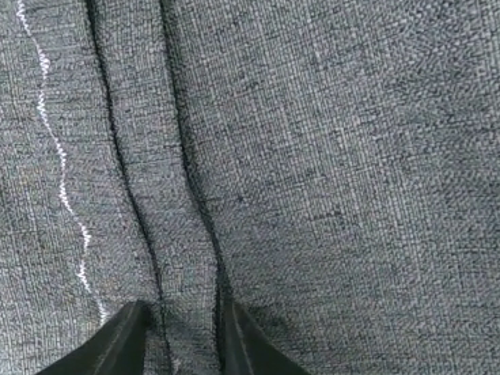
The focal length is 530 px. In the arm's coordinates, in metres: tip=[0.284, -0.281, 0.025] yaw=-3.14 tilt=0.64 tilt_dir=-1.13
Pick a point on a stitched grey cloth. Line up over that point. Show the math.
Stitched grey cloth: at (332, 116)
Spot straight below the gripper: (184, 315)
Error right in the image ≈ 0.037 m
Error up in the image ≈ 0.055 m
Image right, in the arm's axes = (cos(yaw), sin(yaw)) = (cos(-3.14), sin(-3.14)) = (-1.000, -0.002)
Image up, in the arm's axes = (-sin(yaw), cos(yaw)) = (0.002, -1.000)
Move = error right × image right + error up × image up = 0.037 × (-1.000, -0.002) + 0.055 × (0.002, -1.000) = (-0.037, -0.055) m
Goal = tip + move = (0.284, -0.281) + (-0.037, -0.055) = (0.247, -0.336) m
Length of the move = √((-0.037)² + (-0.055)²) = 0.066 m
Already lined up (within 0.02 m)? 0.066 ≥ 0.02, so no
